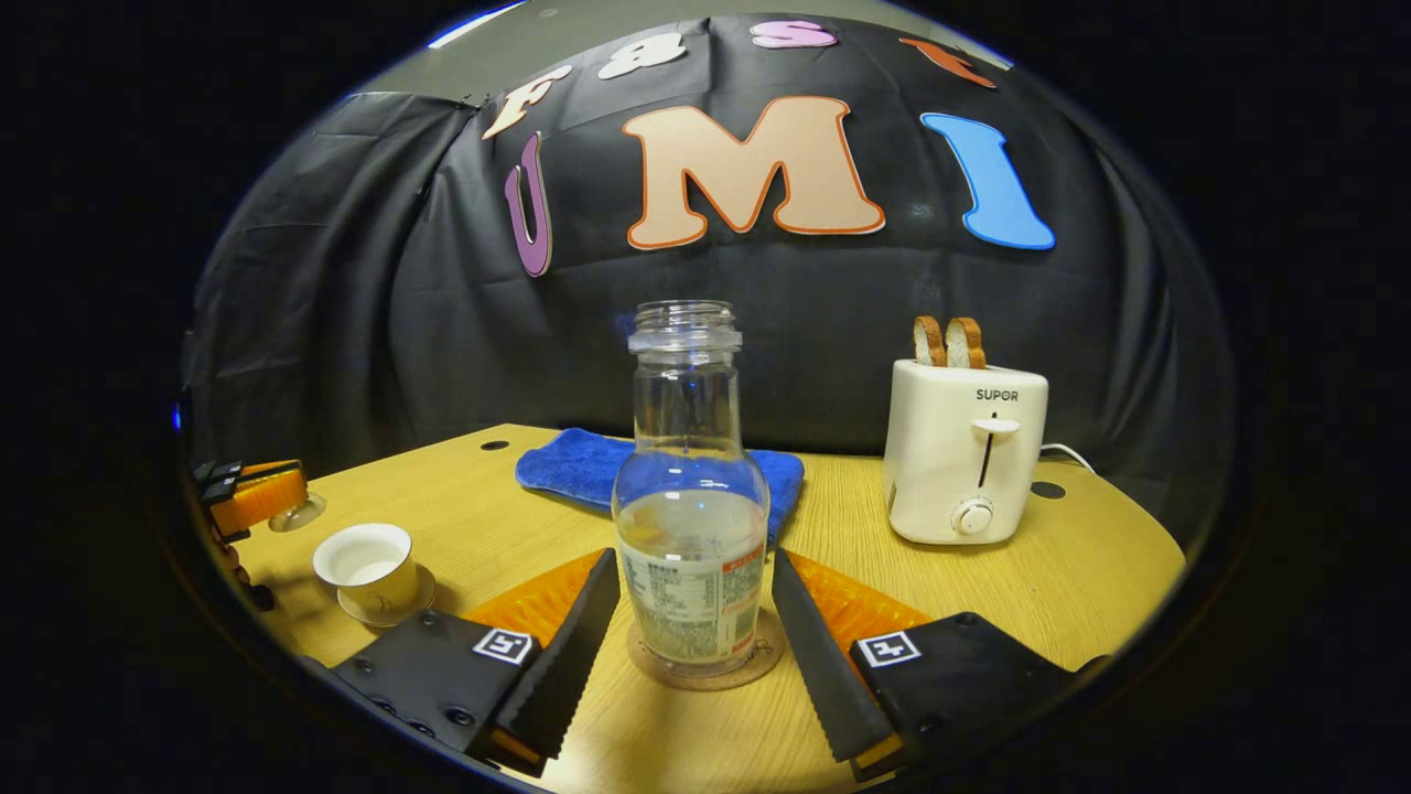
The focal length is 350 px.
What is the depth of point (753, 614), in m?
0.137
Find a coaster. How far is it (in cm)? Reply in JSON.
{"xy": [654, 665], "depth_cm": 14.4}
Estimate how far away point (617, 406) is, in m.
0.638
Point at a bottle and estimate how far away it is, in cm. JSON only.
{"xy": [688, 489], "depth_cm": 11.4}
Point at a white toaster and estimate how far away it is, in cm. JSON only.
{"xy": [967, 411], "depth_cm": 20.7}
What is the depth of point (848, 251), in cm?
40.5
